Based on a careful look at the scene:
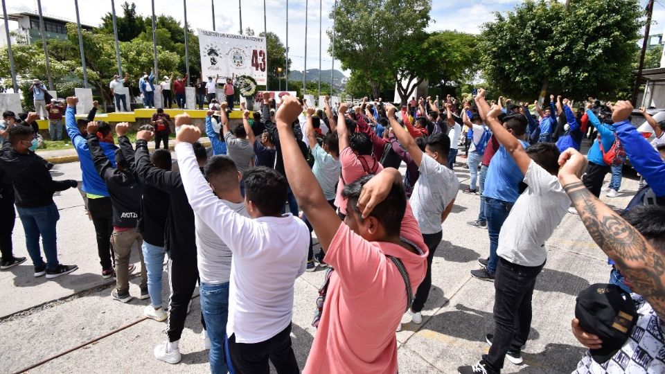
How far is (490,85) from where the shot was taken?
19.9 m

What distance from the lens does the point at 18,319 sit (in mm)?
3564

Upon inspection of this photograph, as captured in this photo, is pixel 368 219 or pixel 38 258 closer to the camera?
pixel 368 219

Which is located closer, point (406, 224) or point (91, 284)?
point (406, 224)

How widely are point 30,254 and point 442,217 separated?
16.1ft

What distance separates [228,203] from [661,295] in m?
2.26

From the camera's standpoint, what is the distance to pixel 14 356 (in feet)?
10.0

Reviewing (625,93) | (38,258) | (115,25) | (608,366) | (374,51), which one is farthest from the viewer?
(374,51)

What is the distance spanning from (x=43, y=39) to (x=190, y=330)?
18093 mm

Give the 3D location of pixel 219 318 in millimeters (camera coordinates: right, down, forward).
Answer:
(-829, 972, 2588)

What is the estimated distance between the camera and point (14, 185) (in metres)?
4.11

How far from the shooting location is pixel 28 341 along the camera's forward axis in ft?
10.6

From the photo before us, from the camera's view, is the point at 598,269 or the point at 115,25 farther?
the point at 115,25

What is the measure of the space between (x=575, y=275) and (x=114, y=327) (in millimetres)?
5501

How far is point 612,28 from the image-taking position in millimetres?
15438

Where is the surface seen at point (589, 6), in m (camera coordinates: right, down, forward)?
(11.53, -8.08, 15.74)

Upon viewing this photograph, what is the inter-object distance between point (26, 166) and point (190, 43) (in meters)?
45.9

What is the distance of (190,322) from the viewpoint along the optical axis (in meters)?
3.56

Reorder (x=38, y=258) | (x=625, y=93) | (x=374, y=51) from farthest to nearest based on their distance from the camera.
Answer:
(x=374, y=51)
(x=625, y=93)
(x=38, y=258)

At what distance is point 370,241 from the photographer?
57.5 inches

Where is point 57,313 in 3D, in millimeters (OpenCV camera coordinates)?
(-2865, 1319, 3666)

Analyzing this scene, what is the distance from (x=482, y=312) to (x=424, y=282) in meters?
0.89

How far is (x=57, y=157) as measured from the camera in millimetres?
10914
